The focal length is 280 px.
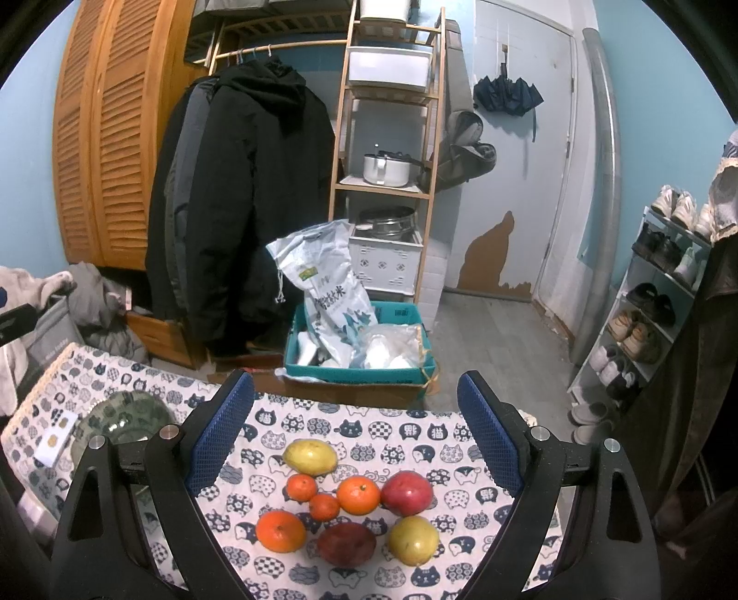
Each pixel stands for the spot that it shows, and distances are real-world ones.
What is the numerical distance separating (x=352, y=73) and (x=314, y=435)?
0.844 m

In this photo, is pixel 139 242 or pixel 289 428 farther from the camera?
pixel 139 242

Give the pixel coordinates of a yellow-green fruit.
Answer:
(413,540)

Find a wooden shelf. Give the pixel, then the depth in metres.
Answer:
(382, 190), 0.772 metres

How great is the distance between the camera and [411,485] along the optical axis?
12.57 inches

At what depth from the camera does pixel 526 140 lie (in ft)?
4.045

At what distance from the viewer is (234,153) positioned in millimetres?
566

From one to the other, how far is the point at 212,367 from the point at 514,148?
186.2 centimetres

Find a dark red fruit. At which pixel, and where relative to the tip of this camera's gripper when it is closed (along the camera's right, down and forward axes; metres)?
(346, 543), offset (-0.013, 0.253, 0.114)

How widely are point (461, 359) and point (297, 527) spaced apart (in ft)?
3.564

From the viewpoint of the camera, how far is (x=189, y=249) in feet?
1.952

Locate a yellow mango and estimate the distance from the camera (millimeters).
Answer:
(310, 457), 358 millimeters

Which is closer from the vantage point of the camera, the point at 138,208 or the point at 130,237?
the point at 138,208

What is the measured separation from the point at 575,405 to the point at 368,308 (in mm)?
1045

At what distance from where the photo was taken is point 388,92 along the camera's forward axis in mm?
691

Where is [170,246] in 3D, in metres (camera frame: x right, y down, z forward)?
(-0.489, -0.137, 0.625)

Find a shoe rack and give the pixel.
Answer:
[655,300]

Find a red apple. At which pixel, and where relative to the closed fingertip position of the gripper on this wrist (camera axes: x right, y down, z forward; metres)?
[407,493], offset (0.066, 0.223, 0.183)

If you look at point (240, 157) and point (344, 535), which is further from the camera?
point (240, 157)

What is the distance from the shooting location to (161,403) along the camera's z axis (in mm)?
401

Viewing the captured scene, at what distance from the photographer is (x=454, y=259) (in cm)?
165.5

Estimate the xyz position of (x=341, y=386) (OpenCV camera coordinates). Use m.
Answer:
(-0.037, 0.202, 0.635)

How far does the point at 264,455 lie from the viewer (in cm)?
39.4
